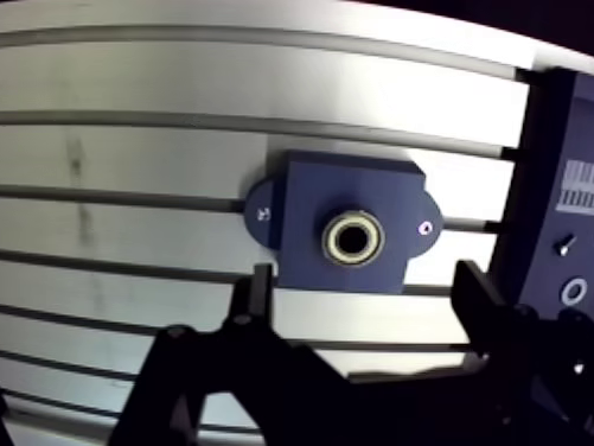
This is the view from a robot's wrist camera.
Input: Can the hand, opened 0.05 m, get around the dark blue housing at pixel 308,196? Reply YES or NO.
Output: NO
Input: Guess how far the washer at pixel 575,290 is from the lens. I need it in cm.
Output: approx. 28.9 cm
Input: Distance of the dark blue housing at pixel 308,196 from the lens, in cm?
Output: approx. 23.9 cm
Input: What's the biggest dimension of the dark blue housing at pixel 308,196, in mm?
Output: approx. 117 mm
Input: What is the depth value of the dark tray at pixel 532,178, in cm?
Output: approx. 25.1 cm
